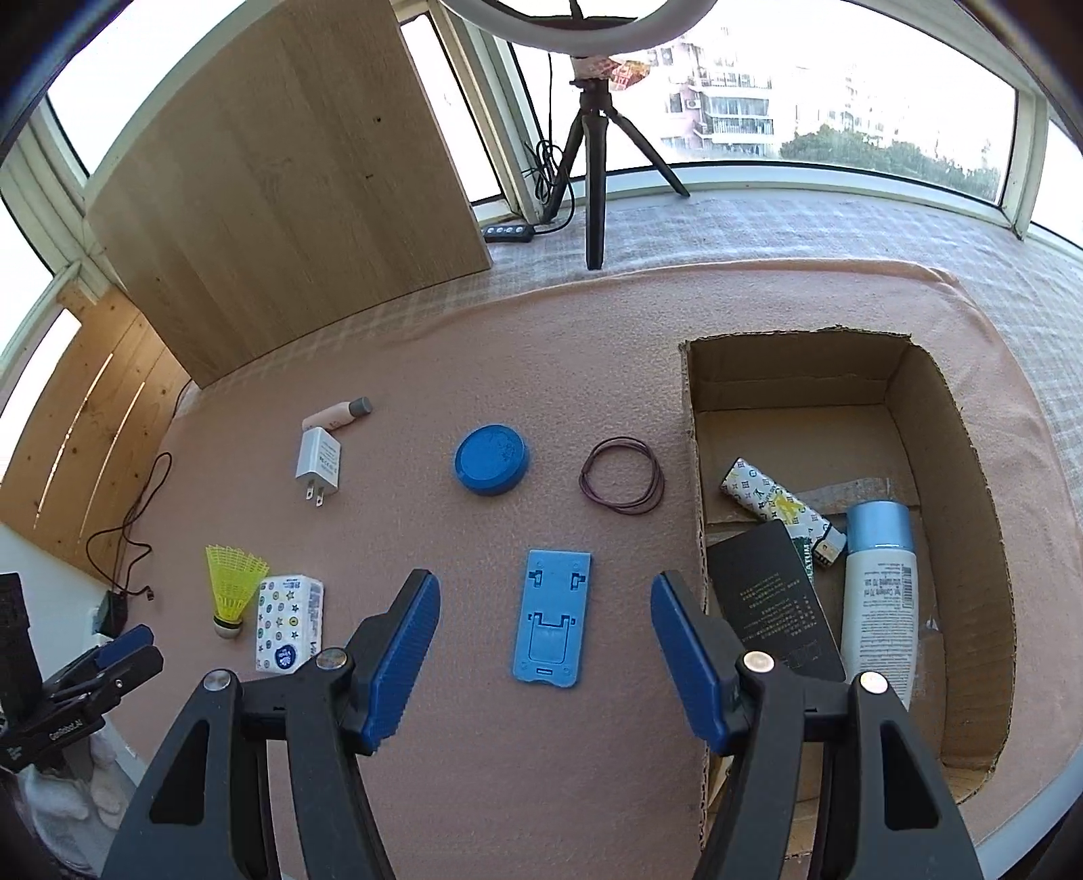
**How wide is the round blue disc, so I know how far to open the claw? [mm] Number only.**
49

